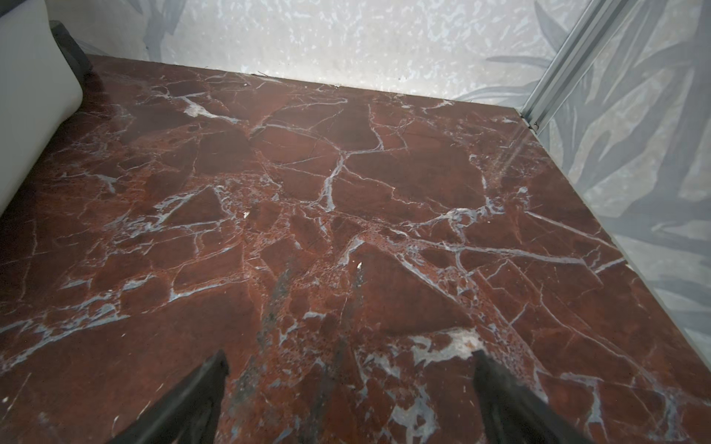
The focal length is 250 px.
As far as I can tell, the spot at (227, 24) is thirty-five centimetres from the camera.
The estimated depth of the spot at (282, 342) from the camera is sixteen centimetres.
The depth of the spot at (175, 63) is thirty-eight centimetres.
Measured in 3D, the distance from the spot at (426, 250) to the spot at (162, 393) is nineteen centimetres.
distance from the spot at (175, 63) to the spot at (436, 345) is roughly forty-nine centimetres
From the camera's viewpoint, the farther of the spot at (374, 194) and the spot at (162, 393) is the spot at (374, 194).
When the spot at (436, 345) and the spot at (426, 250) are compared by camera distance, the farther is the spot at (426, 250).
